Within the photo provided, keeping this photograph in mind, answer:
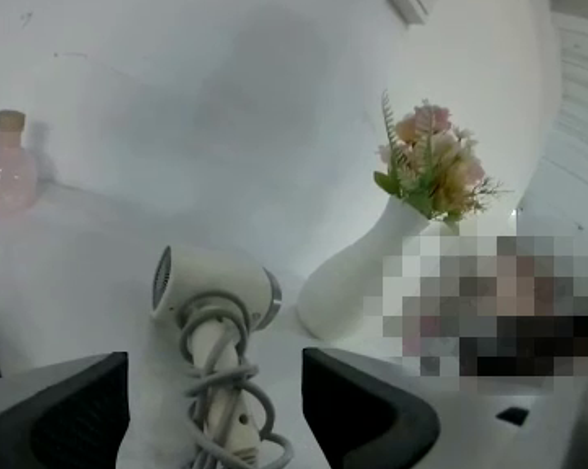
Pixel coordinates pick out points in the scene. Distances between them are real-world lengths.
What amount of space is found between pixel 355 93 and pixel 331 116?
0.223 ft

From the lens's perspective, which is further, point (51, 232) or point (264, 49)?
point (264, 49)

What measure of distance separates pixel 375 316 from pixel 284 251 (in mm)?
273

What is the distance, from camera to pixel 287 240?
54.3cm

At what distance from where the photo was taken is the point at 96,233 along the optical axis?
0.221 m

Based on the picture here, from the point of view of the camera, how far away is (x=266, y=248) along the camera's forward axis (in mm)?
525

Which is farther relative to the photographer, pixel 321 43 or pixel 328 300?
pixel 321 43

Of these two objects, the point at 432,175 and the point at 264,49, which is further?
the point at 264,49

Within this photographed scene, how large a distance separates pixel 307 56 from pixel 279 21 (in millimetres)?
69

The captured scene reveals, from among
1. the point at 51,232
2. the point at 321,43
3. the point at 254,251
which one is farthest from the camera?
the point at 254,251

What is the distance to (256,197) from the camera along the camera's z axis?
1.457ft

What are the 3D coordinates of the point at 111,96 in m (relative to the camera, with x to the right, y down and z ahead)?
(-0.223, -0.186, 0.233)

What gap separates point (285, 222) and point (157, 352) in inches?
14.88

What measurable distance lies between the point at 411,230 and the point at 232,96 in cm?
29.6

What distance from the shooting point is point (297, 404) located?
21.5 centimetres

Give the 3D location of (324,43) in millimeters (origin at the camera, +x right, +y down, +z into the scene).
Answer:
(69, -306, 355)

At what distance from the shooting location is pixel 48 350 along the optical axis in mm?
101

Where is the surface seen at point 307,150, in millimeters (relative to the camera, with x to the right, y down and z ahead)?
(28, -151, 448)

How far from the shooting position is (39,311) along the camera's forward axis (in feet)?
0.375

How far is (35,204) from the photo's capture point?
18.0 centimetres

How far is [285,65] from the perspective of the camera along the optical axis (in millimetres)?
343

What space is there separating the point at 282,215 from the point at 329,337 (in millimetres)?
256

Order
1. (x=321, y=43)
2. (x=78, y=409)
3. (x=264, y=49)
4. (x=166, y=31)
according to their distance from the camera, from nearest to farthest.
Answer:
(x=78, y=409) < (x=166, y=31) < (x=264, y=49) < (x=321, y=43)
